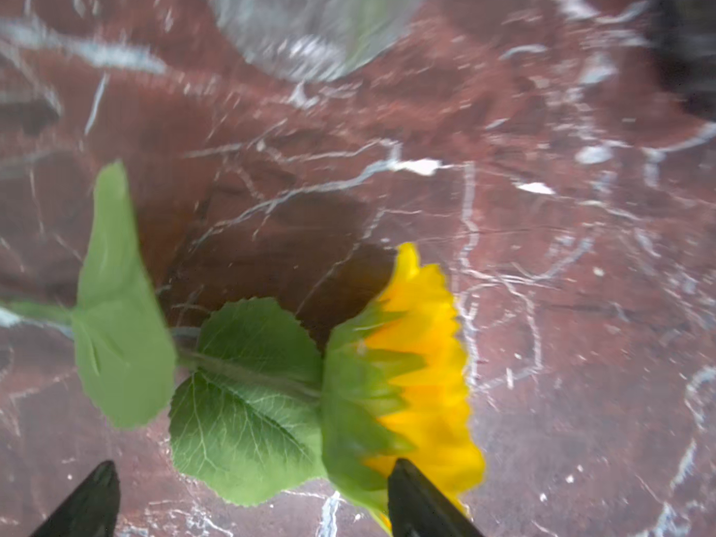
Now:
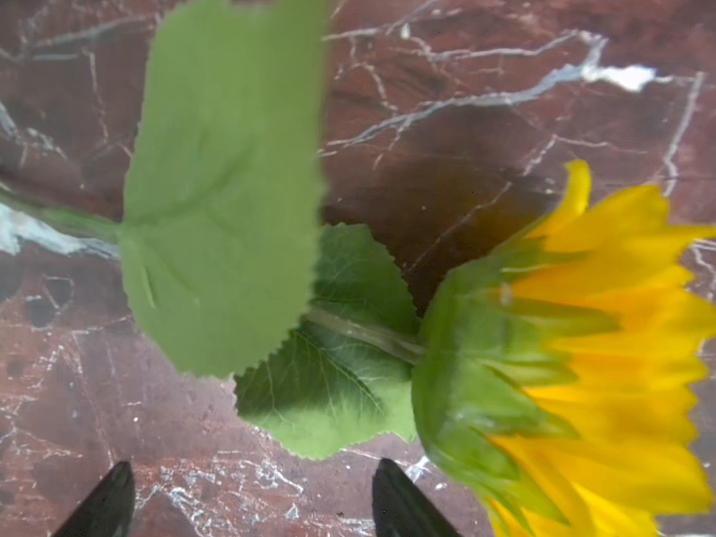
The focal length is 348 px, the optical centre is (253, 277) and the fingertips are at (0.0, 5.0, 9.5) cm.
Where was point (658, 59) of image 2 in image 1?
[438, 154]
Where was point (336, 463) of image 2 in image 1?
[260, 503]
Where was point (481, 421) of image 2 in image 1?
[356, 447]
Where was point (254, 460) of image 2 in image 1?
[184, 508]
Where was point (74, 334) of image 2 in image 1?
[12, 398]
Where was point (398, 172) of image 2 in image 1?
[272, 241]
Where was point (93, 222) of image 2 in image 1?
[51, 309]
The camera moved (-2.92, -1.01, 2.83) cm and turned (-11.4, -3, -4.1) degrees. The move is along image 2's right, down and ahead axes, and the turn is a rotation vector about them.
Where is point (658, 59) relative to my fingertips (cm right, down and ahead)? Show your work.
Match in image 1: (438, 154)
Lens distortion: small
Corrected for the turn = (438, 154) rotated by (11.4, 3, 4.1) degrees = (494, 80)
Parallax in x = 494 - 658 = -164 px
Pixels from centre = 494 - 253 = 241 px
Depth = (focal length * move right - pixels from centre * move ahead) / parallax = (348 * (-2.92) - 241 * 2.83) / (-164) = (-1016.16 - 682.03) / (-164) = -1698.19 / (-164) = 10.4 cm
Right of the camera: about 12.1 cm
Down from the camera: about -6.1 cm
Offset = (right, down, depth) - fingertips = (12.1, -6.1, 10.4) - (0.0, 5.0, 9.5) = (12.1, -11.1, 0.9) cm
Between the fingers? no
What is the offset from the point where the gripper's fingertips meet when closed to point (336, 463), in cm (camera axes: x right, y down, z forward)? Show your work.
Match in image 1: (260, 503)
Lens distortion: small
Corrected for the turn = (260, 503) rotated by (11.4, 3, 4.1) degrees = (264, 416)
Parallax in x = 264 - 336 = -72 px
Pixels from centre = 264 - 253 = 11 px
Depth = (focal length * move right - pixels from centre * move ahead) / parallax = (348 * (-2.92) - 11 * 2.83) / (-72) = (-1016.16 - 31.13) / (-72) = -1047.29 / (-72) = 14.5 cm
Right of the camera: about 3.5 cm
Down from the camera: about 7.2 cm
Offset = (right, down, depth) - fingertips = (3.5, 7.2, 14.5) - (0.0, 5.0, 9.5) = (3.5, 2.2, 5.0) cm
Between the fingers? no
